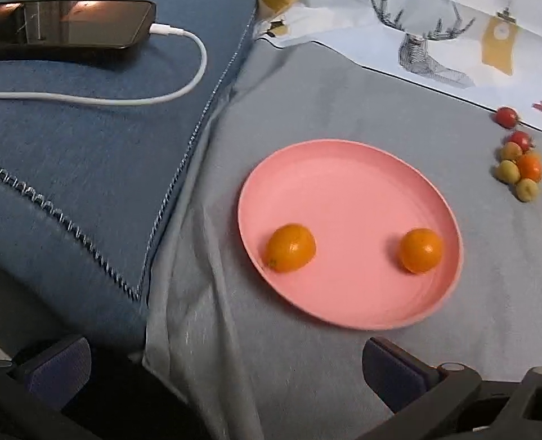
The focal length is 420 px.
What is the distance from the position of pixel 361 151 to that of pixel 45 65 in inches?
11.65

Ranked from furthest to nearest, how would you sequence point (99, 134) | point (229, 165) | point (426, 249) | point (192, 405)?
point (229, 165)
point (426, 249)
point (192, 405)
point (99, 134)

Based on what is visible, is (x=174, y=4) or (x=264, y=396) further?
(x=174, y=4)

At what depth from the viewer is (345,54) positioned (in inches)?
22.21

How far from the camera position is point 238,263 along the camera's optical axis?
31.9cm

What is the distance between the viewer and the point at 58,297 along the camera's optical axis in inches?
7.51

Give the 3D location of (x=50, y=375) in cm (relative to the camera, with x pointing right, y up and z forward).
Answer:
(-6.1, -4.4, 10.0)

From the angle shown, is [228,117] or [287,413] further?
[228,117]

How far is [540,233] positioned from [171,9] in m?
0.442

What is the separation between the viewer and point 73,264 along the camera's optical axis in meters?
0.198

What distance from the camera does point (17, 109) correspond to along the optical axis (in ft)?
0.664

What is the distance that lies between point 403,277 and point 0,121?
31.7 centimetres

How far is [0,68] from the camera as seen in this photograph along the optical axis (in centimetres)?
21.9

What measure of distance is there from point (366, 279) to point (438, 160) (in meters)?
0.203

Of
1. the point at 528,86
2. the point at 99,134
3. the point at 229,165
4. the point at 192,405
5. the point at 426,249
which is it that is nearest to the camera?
the point at 99,134

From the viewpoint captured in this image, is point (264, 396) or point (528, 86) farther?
point (528, 86)

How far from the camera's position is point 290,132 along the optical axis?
429 mm

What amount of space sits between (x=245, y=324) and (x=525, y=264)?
29.4 cm

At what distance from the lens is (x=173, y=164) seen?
0.324 meters

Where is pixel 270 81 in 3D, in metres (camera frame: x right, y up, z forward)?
(0.001, 0.164, 0.478)

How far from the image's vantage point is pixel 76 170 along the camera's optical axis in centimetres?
21.1

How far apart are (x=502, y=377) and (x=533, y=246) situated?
0.163m

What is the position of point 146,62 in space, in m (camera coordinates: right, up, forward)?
(-0.085, 0.112, 0.270)
